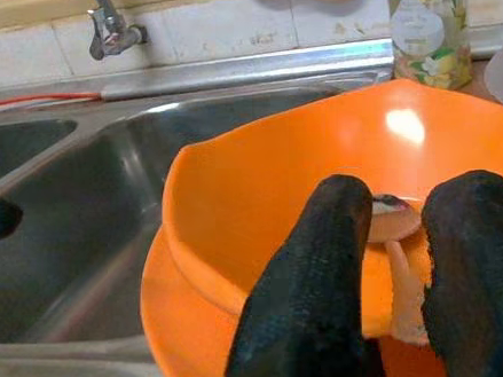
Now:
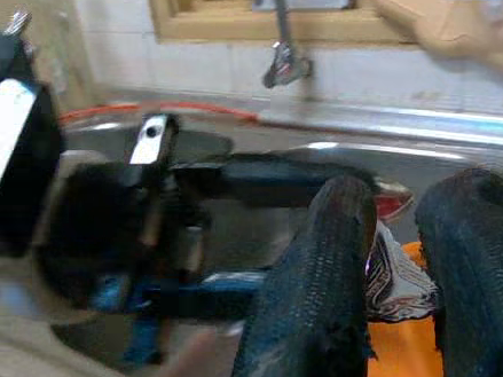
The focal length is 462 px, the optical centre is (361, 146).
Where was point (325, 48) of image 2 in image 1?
[154, 10]
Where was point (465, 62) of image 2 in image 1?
out of view
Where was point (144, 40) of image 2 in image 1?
out of view
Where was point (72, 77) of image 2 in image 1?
out of view
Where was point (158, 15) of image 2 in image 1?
out of view
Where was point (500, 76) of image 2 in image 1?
[324, 5]
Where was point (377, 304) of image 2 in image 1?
on the gripper
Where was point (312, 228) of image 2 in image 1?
on the gripper
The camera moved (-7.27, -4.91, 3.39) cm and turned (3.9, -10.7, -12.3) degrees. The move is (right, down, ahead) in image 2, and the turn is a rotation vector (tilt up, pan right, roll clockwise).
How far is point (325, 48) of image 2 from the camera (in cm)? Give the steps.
In image 1: (154, 10)
Lens distortion: small
Without the rotation = (154, 10) rotated by (-3.9, 10.7, 12.3) degrees = (280, 21)
Disparity in x = 280 − 325 = -45 px
Pixels from centre = 280 − 361 = -81 px
Depth = (focal length × move right − pixels from centre × move ahead) ÷ disparity = (462 × (-7.27) − (-81) × 3.39) ÷ (-45) = (-3358.74 − (-274.59)) ÷ (-45) = -3084.15 ÷ (-45) = 68.5 cm
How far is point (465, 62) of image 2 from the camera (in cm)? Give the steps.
In image 1: out of view, so can't triangulate
Depth by eye ≈ 58.7 cm
